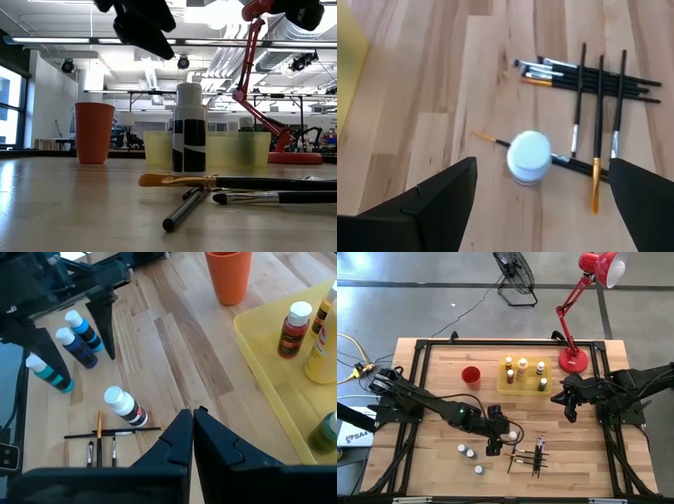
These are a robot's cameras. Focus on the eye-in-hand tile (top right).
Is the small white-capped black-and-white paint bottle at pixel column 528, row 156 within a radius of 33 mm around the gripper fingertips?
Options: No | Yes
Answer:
No
